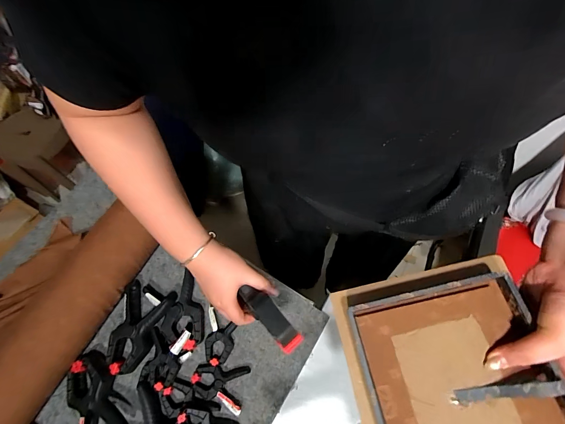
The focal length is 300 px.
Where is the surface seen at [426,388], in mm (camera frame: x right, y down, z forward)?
(147, 181, 306)

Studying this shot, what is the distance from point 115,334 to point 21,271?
0.246 metres

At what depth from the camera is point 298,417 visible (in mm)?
562

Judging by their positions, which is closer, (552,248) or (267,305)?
(552,248)

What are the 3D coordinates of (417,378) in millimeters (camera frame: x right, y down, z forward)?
(140, 173, 311)

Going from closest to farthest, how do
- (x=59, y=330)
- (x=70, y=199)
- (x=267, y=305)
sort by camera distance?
(x=267, y=305) → (x=59, y=330) → (x=70, y=199)

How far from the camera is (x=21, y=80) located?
4.036 ft

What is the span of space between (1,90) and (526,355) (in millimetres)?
1807

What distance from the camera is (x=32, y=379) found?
0.524 metres

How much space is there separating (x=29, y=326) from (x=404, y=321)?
0.617 m

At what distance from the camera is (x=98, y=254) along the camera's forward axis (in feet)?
1.913

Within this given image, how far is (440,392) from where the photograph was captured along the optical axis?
302 mm

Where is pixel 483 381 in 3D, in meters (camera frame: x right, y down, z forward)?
(0.199, 0.167, 0.294)

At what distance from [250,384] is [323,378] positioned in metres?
0.144

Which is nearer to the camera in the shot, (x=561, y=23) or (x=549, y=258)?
(x=561, y=23)

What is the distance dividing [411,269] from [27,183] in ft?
6.237

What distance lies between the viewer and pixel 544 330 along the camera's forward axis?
0.277 metres

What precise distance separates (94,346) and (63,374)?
65 mm

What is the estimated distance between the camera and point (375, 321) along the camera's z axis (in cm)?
33.9

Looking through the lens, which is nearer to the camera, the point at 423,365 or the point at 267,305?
the point at 423,365

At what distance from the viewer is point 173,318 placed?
615mm

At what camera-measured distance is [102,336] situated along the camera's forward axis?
63.6cm

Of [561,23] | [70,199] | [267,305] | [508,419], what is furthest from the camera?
[70,199]
